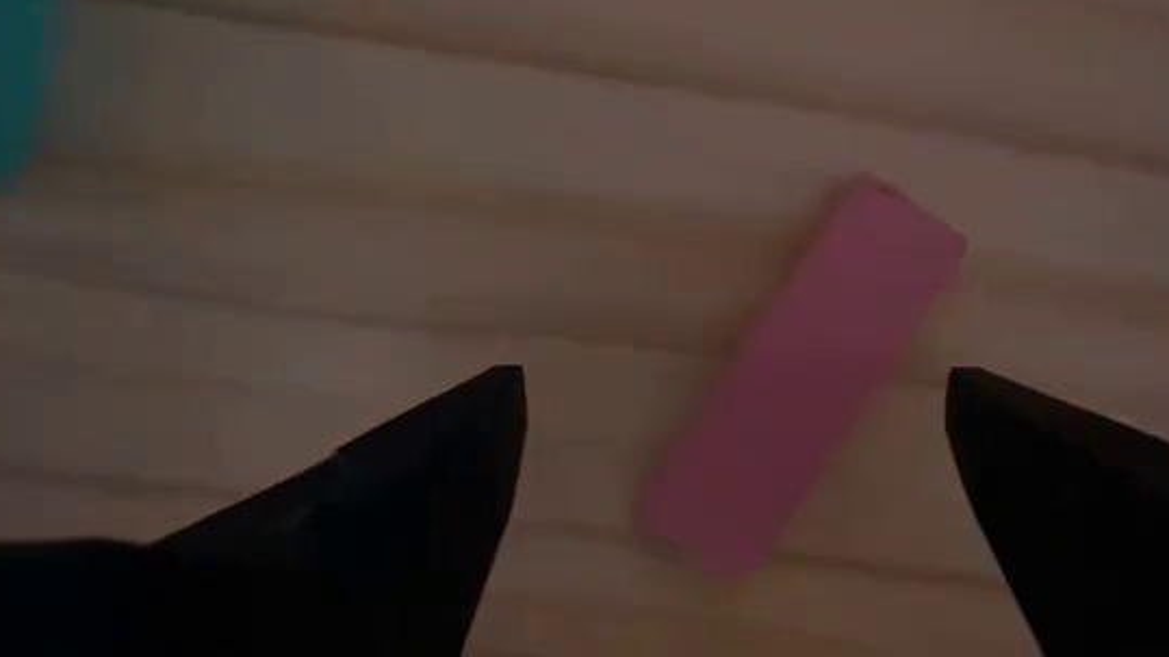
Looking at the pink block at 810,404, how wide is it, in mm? 27 mm
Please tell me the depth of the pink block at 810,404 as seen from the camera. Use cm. 14 cm
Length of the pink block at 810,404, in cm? 8 cm
